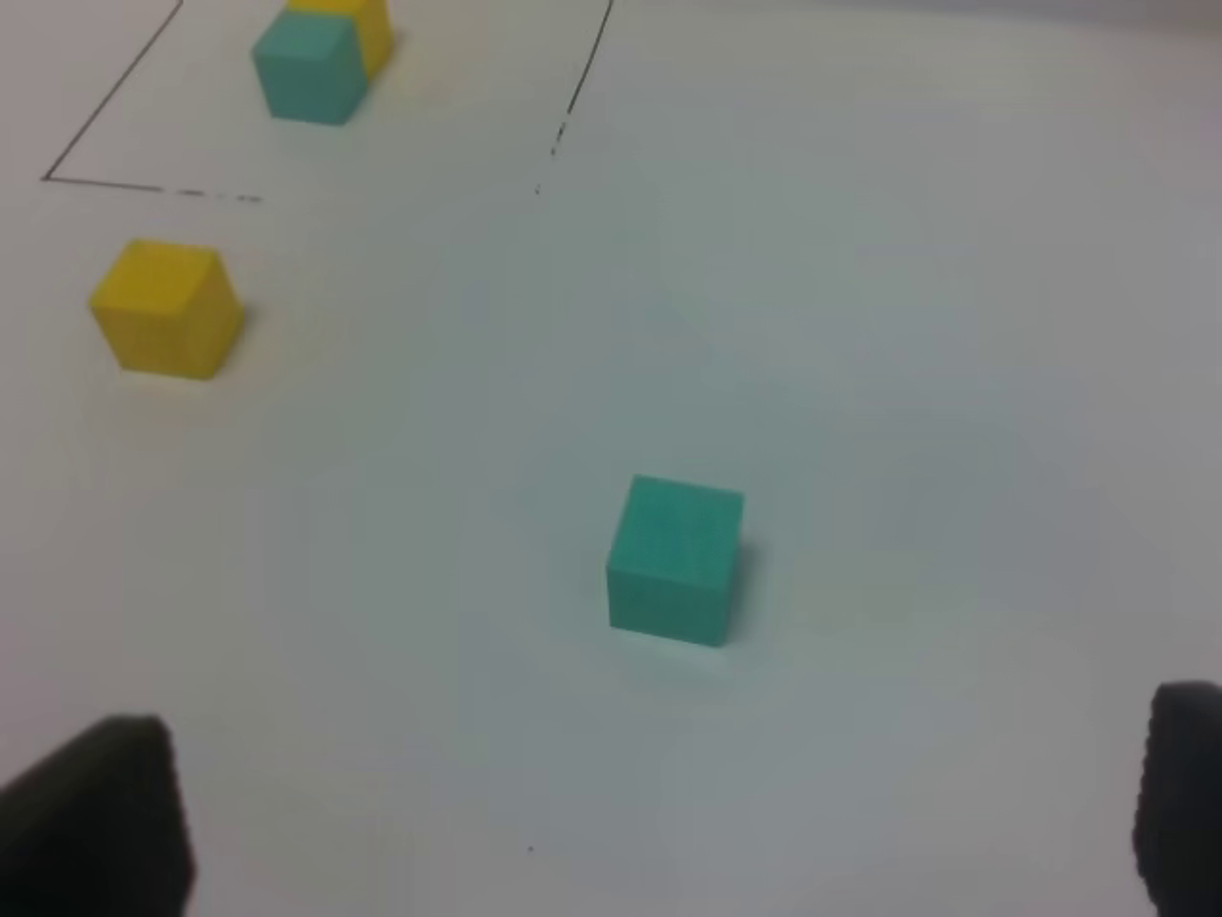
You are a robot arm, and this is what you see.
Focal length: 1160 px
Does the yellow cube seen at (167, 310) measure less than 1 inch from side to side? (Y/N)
N.
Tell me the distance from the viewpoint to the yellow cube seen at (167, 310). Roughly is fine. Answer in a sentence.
Relative to the camera, the yellow cube seen at (167, 310) sits at a depth of 48 centimeters.
